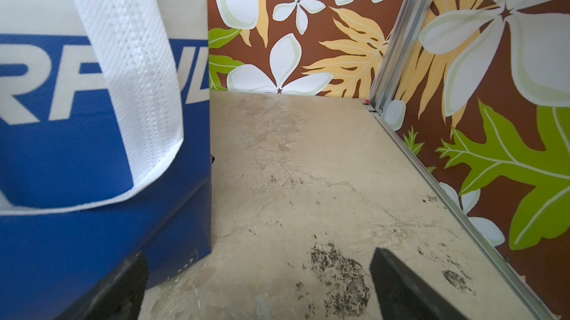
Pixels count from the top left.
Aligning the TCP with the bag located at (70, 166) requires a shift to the left.
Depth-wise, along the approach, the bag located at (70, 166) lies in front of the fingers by 1.9 cm.
